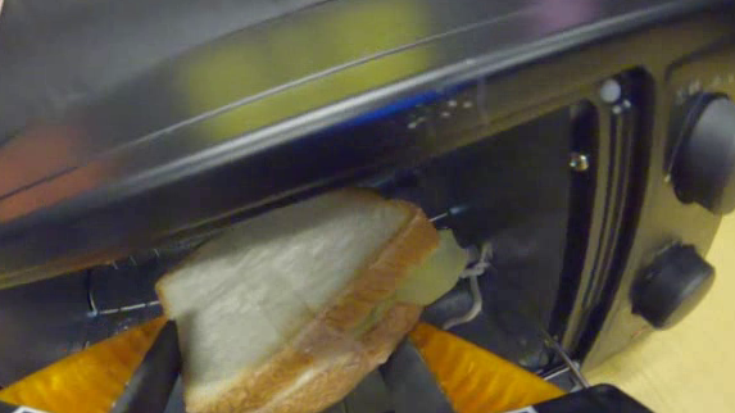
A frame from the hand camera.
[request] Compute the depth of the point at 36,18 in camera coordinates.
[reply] Around 0.361 m.
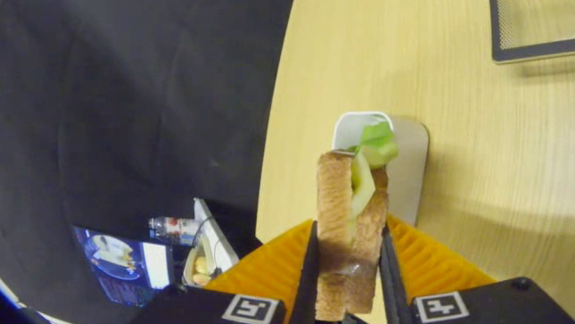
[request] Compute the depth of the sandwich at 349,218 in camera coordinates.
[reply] Around 0.125 m.
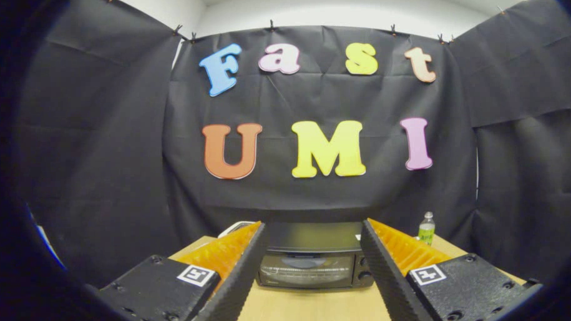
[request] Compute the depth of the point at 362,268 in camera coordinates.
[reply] Around 0.405 m.
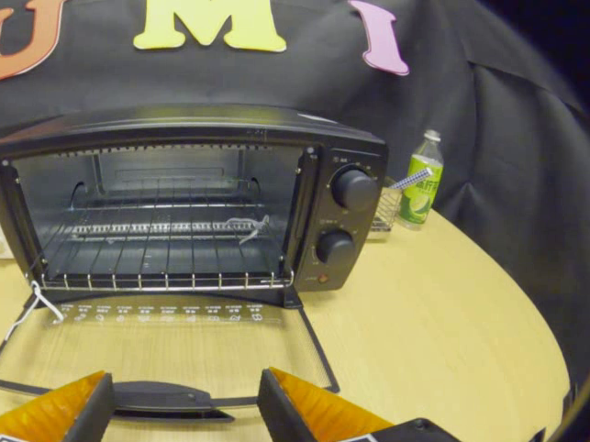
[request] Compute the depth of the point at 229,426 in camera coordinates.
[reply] Around 0.157 m.
